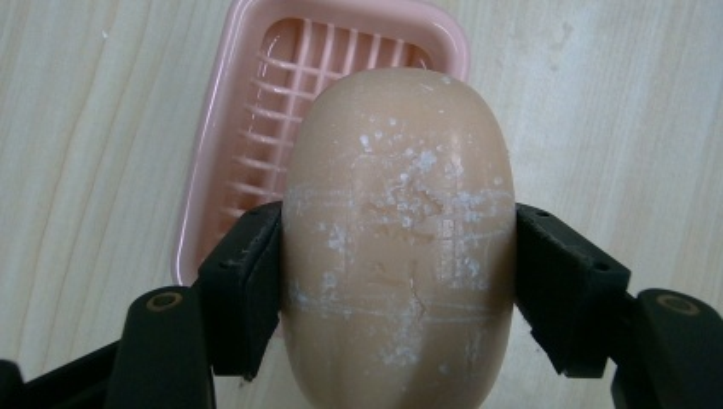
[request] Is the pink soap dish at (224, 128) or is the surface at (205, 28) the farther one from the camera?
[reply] The surface at (205, 28), by depth.
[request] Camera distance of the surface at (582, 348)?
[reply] Maybe 7.0 cm.
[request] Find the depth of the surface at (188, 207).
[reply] It's roughly 12.4 cm from the lens.
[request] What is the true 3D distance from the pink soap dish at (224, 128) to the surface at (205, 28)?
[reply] 5.9 cm
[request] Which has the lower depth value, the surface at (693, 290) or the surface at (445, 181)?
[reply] That would be the surface at (445, 181).
